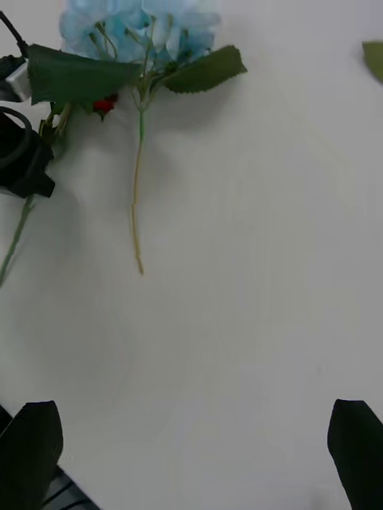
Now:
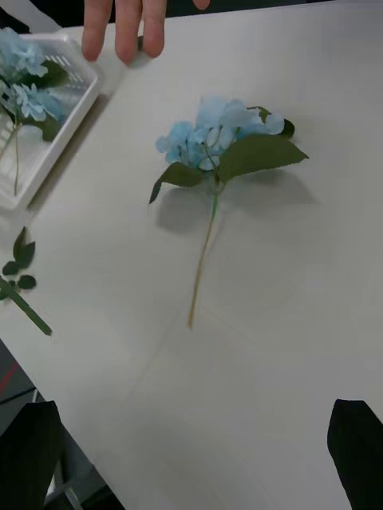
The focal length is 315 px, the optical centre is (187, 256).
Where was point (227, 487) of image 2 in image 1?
[118, 402]
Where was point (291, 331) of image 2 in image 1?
[194, 261]
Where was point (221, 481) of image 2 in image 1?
[114, 397]
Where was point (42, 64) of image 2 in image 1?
out of view
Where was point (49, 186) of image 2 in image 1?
out of view
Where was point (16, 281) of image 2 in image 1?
out of view
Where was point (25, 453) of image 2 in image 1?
on the gripper
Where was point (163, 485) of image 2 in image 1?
[57, 402]
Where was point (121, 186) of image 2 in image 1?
hidden
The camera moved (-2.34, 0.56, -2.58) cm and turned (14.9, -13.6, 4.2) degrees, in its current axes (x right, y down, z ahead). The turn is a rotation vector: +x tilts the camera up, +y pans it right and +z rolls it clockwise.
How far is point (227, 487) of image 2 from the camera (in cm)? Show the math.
In image 1: (118, 402)
Lens distortion: too large to triangulate
Depth ≈ 31.0 cm
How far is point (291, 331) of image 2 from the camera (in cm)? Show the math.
In image 1: (194, 261)
Lens distortion: small
Without the rotation = (194, 261) rotated by (-14.9, 13.6, -4.2) degrees = (276, 344)
Parallax in x = 276 − 291 = -15 px
Pixels from centre = 276 − 187 = 89 px
Depth = (focal length × move right − pixels from centre × move ahead) / parallax = (315 × (-2.34) − 89 × (-2.58)) / (-15) = (-737.1 − (-229.62)) / (-15) = -507.48 / (-15) = 33.8 cm
